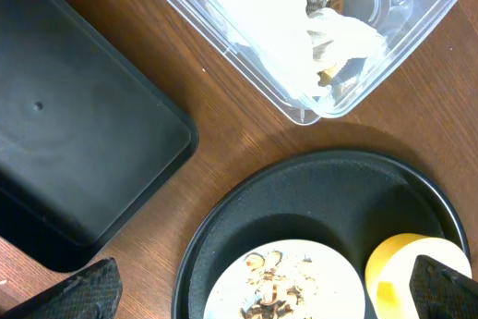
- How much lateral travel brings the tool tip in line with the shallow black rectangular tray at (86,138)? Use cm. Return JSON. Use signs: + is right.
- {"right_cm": -17.9}
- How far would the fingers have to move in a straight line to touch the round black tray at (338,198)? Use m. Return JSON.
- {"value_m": 0.264}
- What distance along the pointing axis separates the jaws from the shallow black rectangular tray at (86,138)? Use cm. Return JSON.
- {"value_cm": 20.3}
